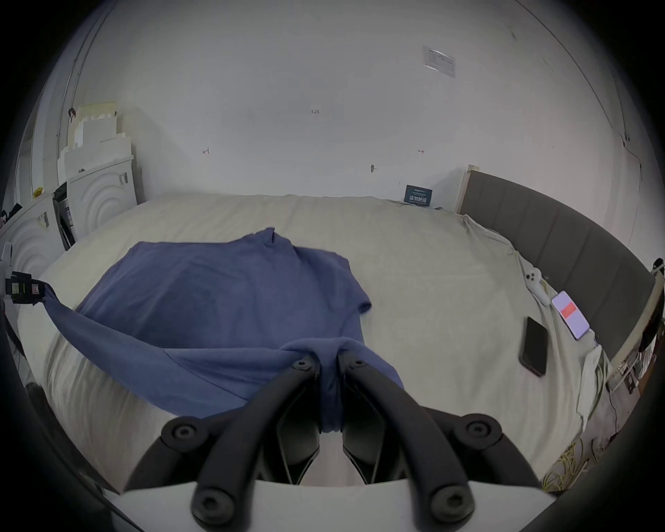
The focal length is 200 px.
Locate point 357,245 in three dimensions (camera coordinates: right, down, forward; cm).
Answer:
(6.5, -5.6, 50.9)

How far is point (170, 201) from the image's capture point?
79.2 cm

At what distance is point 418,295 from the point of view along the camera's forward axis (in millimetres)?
363

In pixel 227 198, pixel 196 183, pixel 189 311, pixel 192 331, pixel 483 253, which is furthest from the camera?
pixel 196 183

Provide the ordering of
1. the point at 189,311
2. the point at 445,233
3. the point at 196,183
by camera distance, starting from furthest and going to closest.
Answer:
the point at 196,183 > the point at 445,233 > the point at 189,311

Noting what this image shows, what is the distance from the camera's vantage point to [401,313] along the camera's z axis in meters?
0.322

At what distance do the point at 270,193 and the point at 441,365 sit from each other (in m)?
1.102

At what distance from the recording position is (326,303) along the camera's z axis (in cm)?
31.5

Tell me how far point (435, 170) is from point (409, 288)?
0.968 metres

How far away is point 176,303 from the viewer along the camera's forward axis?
0.265 m

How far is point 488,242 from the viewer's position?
62.0cm

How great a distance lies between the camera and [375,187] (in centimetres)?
104.1

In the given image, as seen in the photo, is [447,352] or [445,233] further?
[445,233]

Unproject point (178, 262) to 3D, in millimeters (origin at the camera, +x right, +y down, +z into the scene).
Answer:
(-348, -10, 355)

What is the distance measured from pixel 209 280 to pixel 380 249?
40.4 centimetres

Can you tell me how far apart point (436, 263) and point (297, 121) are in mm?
948

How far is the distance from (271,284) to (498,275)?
0.600 metres

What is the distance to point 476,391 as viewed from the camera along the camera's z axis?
0.642 feet

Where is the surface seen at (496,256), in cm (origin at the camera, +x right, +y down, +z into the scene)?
(57.8, -3.7, 53.9)

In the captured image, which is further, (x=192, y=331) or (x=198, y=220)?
(x=198, y=220)

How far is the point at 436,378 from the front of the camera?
222 millimetres

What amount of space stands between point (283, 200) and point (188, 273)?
1.993 ft

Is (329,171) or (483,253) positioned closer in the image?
(483,253)
